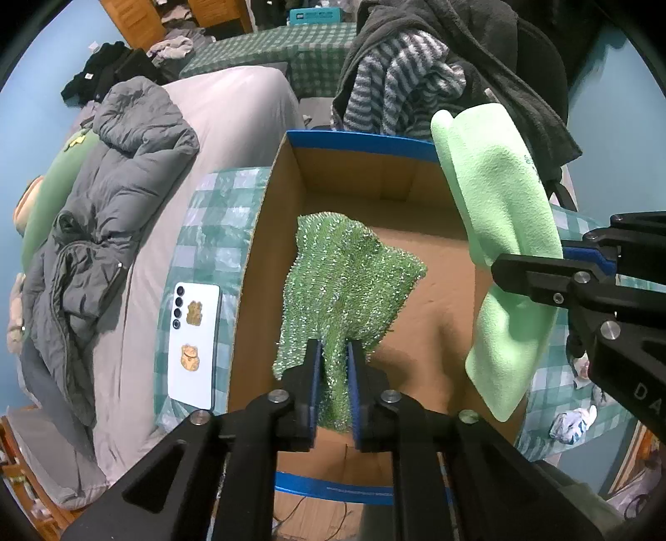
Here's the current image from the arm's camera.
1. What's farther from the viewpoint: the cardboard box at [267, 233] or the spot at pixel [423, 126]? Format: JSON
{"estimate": "spot at pixel [423, 126]"}
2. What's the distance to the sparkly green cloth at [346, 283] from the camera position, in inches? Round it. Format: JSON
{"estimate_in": 5}
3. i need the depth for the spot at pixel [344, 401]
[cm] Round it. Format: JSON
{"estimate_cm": 12}
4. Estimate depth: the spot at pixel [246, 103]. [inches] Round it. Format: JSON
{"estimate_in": 28}
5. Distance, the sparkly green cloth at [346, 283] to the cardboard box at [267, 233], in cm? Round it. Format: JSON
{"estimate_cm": 12}
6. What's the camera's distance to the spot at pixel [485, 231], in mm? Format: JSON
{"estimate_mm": 95}
